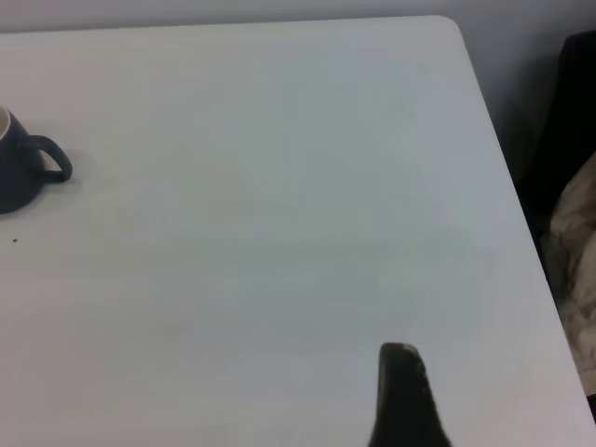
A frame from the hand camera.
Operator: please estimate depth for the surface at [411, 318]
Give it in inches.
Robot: 20.4 in
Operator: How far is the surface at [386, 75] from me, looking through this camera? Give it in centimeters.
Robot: 69.6 cm
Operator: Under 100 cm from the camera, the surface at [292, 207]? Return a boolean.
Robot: True
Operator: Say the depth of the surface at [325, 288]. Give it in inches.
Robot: 21.1 in
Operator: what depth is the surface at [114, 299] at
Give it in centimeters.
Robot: 53.2 cm
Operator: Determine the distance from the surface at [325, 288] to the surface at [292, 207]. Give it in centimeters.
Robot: 10.0 cm
